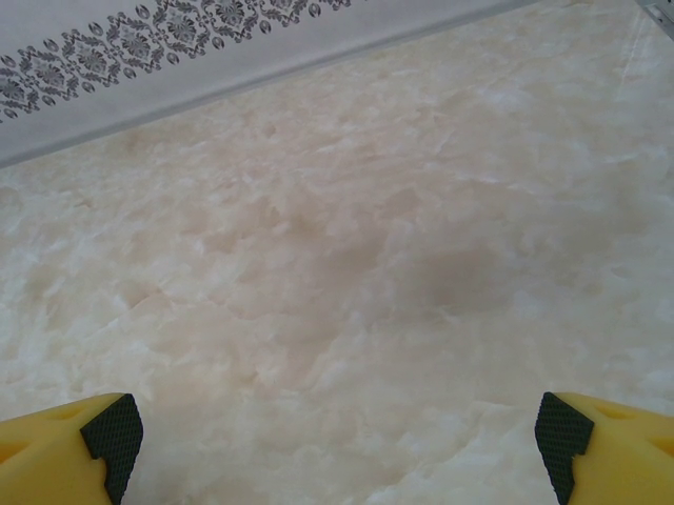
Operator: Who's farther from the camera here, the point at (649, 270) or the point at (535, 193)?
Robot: The point at (535, 193)
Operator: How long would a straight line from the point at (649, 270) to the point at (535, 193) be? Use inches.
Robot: 3.6 inches
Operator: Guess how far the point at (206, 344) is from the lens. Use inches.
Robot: 12.7 inches
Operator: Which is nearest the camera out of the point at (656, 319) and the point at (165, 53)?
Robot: The point at (656, 319)
